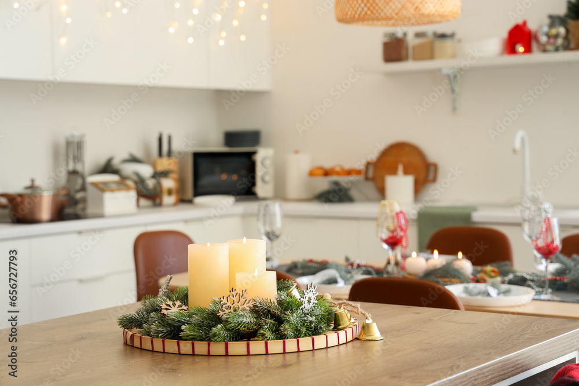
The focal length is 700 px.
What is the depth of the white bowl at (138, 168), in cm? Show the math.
Opposite edges: (118, 168), (154, 171)
True span ≈ 19.5 cm
Span in pixels = √((154 - 118)² + (171 - 168)²) = 36 px
Distance = focal length · true span / span in pixels = 700 · 19.5 / 36 = 379.2 cm
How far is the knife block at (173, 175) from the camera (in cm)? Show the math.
Opposite edges: (165, 156), (167, 204)
True span ≈ 27.9 cm
Span in pixels = √((167 - 165)² + (204 - 156)²) = 48 px
Distance = focal length · true span / span in pixels = 700 · 27.9 / 48 = 406.9 cm
